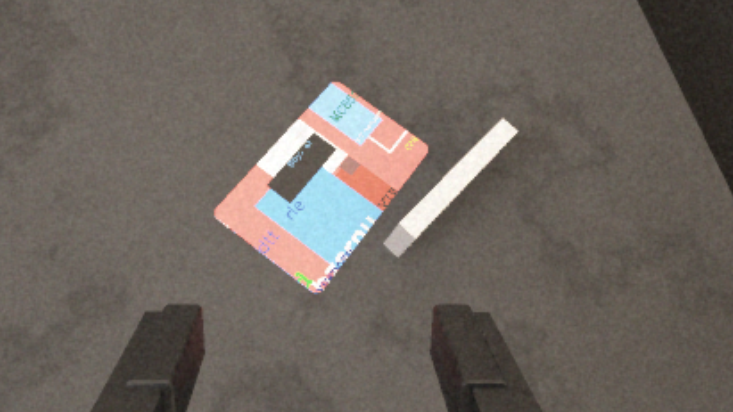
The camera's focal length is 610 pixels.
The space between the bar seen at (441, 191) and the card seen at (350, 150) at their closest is 0.008 meters.
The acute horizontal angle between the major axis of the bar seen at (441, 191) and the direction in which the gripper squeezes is 46°.
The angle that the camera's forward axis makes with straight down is 25°.
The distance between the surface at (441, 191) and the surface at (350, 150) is 0.048 meters.
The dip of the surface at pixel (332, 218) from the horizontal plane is 0°.
